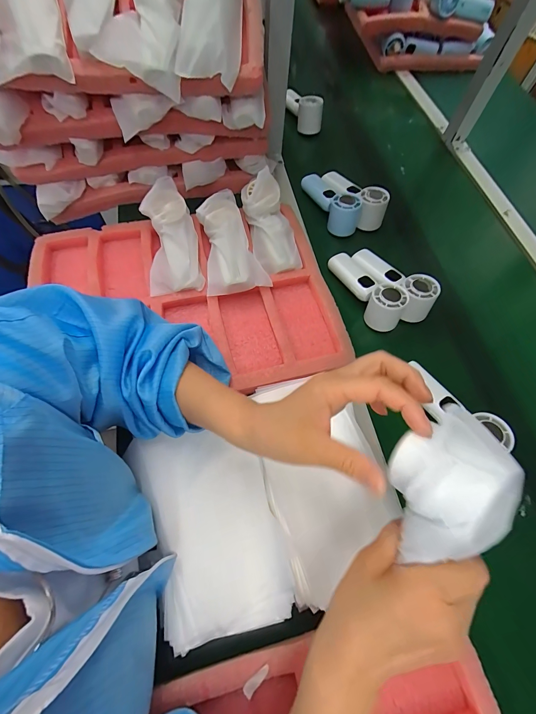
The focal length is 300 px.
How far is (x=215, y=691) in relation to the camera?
272 millimetres

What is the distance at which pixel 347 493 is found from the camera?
325 millimetres

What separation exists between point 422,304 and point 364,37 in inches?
32.00

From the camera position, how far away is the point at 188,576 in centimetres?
31.0

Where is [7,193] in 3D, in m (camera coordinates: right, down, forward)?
(-0.605, -0.381, 0.697)

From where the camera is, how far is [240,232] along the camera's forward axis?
46.3 cm

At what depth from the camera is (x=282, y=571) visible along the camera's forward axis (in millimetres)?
315

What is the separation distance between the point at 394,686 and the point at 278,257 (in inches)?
20.44

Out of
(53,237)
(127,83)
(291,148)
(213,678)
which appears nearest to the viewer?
(213,678)

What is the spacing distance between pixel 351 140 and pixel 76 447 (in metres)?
1.116

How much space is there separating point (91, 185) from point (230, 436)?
546 mm

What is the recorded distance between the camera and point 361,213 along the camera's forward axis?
0.540 metres

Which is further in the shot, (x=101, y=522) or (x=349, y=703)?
(x=101, y=522)

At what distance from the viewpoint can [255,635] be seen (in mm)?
303

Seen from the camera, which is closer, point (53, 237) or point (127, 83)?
point (127, 83)

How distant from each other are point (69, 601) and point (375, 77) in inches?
49.11

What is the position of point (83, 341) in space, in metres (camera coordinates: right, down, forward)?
(-0.177, -0.015, 0.289)

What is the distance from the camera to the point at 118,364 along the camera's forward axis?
0.298 meters

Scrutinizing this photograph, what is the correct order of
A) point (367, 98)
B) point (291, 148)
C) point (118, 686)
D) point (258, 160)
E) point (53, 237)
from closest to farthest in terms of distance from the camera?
point (118, 686), point (53, 237), point (258, 160), point (291, 148), point (367, 98)

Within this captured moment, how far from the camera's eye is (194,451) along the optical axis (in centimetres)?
37.2

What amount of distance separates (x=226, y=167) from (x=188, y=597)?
652 mm

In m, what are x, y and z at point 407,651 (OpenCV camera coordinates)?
(0.092, 0.193, 0.197)
